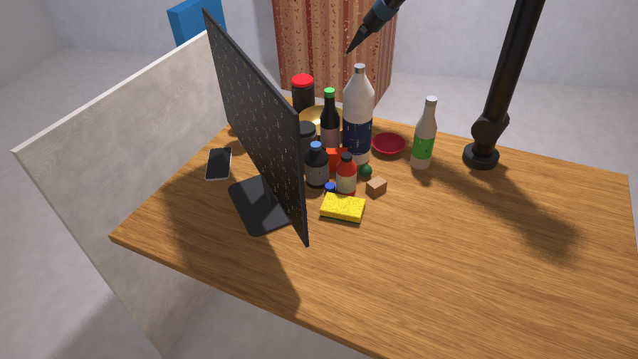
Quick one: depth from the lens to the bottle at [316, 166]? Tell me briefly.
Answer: About 3.6 feet.
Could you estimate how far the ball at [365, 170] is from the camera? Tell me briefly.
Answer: Somewhere near 3.8 feet.
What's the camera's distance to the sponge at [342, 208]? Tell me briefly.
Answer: 3.5 feet from the camera.
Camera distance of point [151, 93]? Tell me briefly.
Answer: Its depth is about 4.1 feet.
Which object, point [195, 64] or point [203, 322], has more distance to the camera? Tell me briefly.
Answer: Point [203, 322] is the farther one.
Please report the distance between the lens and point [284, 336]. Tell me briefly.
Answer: The depth is 5.9 feet.
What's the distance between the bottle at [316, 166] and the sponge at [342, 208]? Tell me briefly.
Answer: It's about 0.5 feet.
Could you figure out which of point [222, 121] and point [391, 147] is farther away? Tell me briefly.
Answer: Probably point [222, 121].
